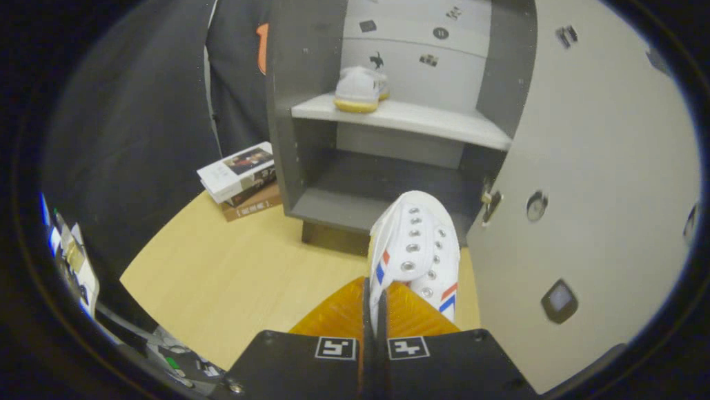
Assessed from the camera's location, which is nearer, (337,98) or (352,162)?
(337,98)

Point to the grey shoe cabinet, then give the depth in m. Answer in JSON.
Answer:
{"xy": [307, 145], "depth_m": 0.432}

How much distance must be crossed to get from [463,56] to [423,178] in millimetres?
363

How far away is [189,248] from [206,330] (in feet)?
0.888

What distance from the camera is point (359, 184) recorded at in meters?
0.513

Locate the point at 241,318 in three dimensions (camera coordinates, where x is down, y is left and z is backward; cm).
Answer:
(25.7, 21.9, -33.5)

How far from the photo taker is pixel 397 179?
0.537m

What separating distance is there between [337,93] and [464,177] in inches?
15.18

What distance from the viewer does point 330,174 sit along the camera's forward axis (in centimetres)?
54.2

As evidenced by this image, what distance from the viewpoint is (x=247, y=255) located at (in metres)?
0.479

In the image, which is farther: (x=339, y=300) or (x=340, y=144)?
(x=340, y=144)

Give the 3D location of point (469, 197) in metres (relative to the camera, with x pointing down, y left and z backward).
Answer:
(-0.004, -0.254, -0.459)

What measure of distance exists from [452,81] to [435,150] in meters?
0.223

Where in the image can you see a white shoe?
(416, 248)

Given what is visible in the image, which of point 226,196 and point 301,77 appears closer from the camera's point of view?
point 301,77

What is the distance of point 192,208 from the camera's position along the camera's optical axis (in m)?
0.608

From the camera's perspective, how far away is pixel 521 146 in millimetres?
210

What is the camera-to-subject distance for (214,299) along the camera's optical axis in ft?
1.174

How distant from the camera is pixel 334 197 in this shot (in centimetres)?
47.6

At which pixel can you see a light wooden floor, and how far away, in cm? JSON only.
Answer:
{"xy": [231, 275], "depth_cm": 42.0}
